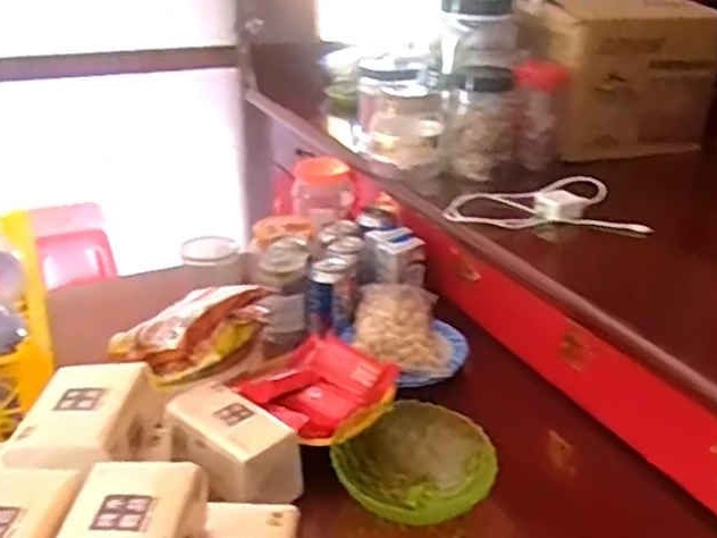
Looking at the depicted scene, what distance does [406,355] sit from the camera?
0.94 meters

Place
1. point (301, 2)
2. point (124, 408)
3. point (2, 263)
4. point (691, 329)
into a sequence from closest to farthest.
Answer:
1. point (124, 408)
2. point (2, 263)
3. point (691, 329)
4. point (301, 2)

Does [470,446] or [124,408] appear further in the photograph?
[470,446]

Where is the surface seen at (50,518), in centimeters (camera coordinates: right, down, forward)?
(-22.7, 18.4, 57.5)

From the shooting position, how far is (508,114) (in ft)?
3.49

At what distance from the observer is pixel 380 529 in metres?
0.78

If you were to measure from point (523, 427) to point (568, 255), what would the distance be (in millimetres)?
446

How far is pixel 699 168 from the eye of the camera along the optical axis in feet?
4.08

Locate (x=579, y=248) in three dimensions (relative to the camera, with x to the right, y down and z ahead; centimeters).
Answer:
(38.6, -3.7, 131.4)

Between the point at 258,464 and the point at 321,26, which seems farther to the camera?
the point at 321,26

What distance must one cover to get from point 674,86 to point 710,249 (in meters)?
0.32

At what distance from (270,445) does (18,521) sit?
24.3 centimetres

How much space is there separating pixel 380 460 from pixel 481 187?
472 mm

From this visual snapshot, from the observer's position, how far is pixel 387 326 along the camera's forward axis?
37.89 inches

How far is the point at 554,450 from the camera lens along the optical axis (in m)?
0.94

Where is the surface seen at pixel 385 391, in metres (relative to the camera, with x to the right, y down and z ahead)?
(0.031, 0.141, 0.880)

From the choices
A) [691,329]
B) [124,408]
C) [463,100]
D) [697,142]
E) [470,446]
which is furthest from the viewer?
[691,329]

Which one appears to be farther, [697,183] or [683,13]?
[697,183]

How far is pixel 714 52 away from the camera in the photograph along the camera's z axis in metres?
1.10

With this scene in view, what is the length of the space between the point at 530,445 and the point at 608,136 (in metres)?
0.50

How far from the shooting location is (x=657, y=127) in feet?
3.74

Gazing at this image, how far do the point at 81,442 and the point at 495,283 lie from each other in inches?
23.48

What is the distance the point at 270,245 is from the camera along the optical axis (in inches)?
44.35
